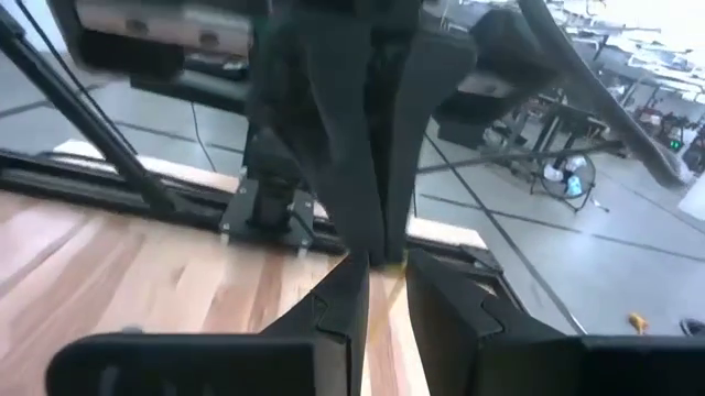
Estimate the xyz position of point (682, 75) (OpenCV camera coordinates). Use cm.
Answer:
(384.7, -148.5, 416.1)

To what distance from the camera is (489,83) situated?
0.527ft

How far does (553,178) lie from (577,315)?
2.603 meters

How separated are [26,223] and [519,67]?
530 mm

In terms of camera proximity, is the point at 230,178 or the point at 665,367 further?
the point at 230,178

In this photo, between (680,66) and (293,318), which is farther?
(680,66)

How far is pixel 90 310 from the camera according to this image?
1.121 feet

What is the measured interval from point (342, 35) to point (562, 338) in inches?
3.76

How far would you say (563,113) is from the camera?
4612 mm

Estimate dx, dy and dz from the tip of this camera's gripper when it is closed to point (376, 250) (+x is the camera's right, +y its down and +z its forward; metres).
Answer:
(-0.004, -0.003, 0.005)

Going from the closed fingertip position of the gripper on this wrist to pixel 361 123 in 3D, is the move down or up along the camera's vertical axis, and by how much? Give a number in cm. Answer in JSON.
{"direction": "up", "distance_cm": 4.3}

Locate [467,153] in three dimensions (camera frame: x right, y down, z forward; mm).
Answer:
(1585, -676, 4994)

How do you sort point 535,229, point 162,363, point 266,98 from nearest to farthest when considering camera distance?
point 162,363
point 266,98
point 535,229

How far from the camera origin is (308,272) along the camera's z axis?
484 mm

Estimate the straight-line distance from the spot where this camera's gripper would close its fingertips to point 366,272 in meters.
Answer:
0.023

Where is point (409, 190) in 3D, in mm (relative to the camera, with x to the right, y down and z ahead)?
(18, -4, 120)

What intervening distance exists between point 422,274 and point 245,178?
547mm

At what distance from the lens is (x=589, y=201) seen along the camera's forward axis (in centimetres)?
443.9

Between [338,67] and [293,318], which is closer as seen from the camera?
[293,318]

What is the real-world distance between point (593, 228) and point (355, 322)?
14.777 ft

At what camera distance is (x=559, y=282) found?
2.654 meters

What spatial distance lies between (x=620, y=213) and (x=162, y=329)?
17.448 feet

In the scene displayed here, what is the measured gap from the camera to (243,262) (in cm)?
46.5

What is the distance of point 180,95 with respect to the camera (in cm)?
93.4

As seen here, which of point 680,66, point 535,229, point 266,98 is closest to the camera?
point 266,98

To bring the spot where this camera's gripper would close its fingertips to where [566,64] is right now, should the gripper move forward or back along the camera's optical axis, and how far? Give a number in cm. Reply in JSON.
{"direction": "forward", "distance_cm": 3.2}

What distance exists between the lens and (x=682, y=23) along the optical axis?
13.030 ft
